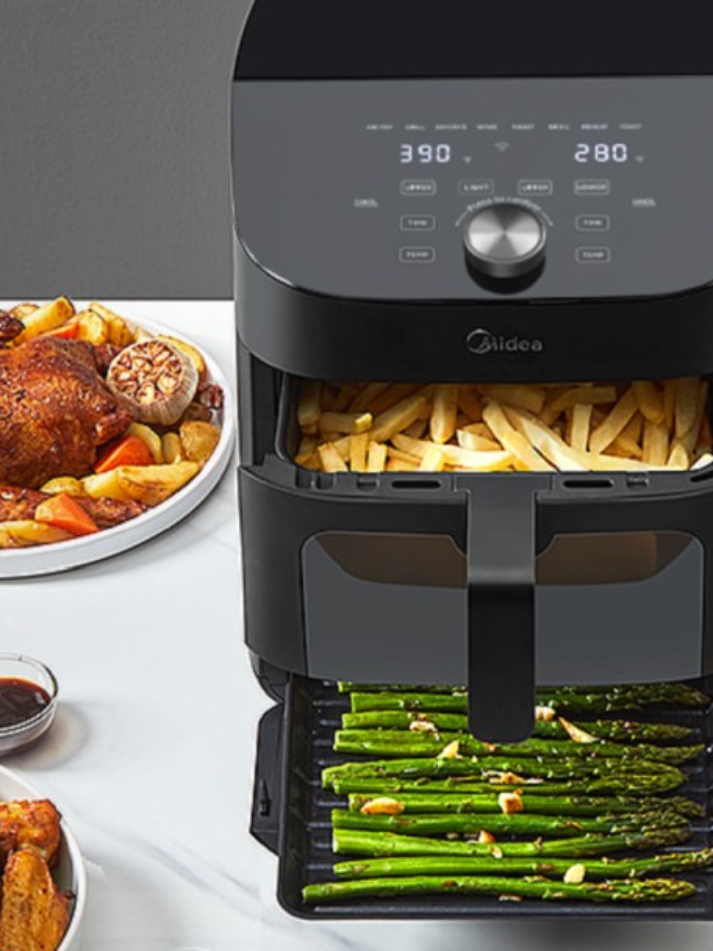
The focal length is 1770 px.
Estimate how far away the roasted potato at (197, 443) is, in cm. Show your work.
Endpoints: (178, 436), (220, 436)
Actual size ~ 4.5 cm
Apparent size = 220 - 178 = 42 px
Depth = focal length * actual size / apparent size = 1770 * 4.5 / 42 = 189.6 cm
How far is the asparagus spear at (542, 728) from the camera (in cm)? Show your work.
Endpoints: (341, 719), (695, 734)
Actual size ~ 28.3 cm
Apparent size = sqrt((695 - 341)**2 + (734 - 719)**2) = 354 px
Depth = focal length * actual size / apparent size = 1770 * 28.3 / 354 = 141.5 cm
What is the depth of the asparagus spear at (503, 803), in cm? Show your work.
Endpoints: (348, 803), (700, 805)
Actual size ~ 27.2 cm
Apparent size = sqrt((700 - 348)**2 + (805 - 803)**2) = 352 px
Depth = focal length * actual size / apparent size = 1770 * 27.2 / 352 = 136.8 cm
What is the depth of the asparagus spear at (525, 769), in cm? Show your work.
Endpoints: (325, 769), (679, 767)
Actual size ~ 27.9 cm
Apparent size = sqrt((679 - 325)**2 + (769 - 767)**2) = 354 px
Depth = focal length * actual size / apparent size = 1770 * 27.9 / 354 = 139.5 cm
